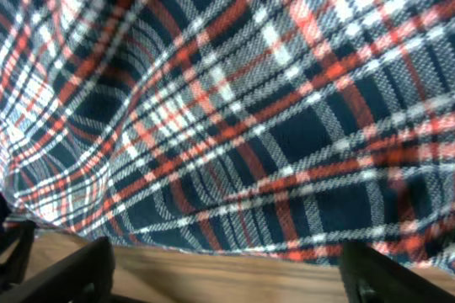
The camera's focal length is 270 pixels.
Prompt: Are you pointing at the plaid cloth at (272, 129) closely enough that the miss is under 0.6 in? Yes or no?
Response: No.

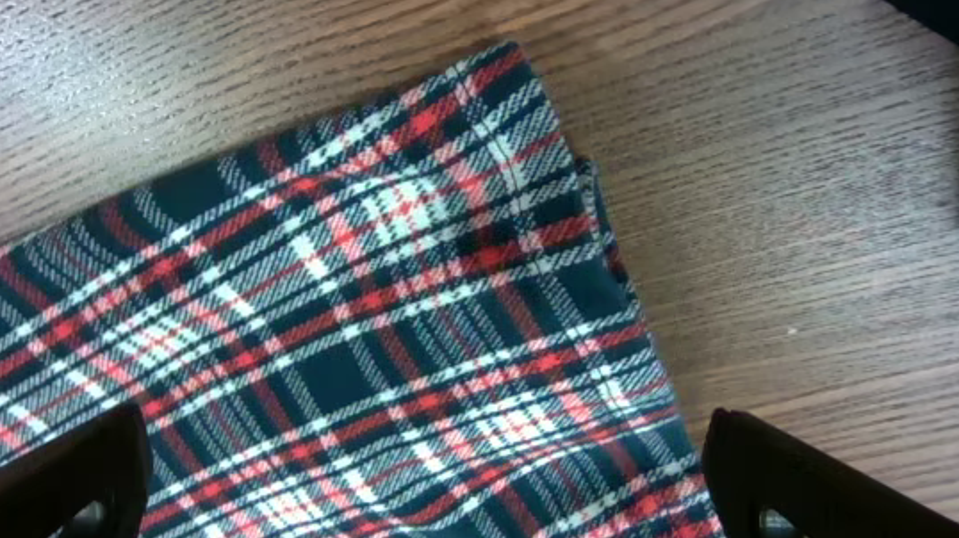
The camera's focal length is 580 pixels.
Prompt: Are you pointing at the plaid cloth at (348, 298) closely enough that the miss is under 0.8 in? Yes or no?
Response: No.

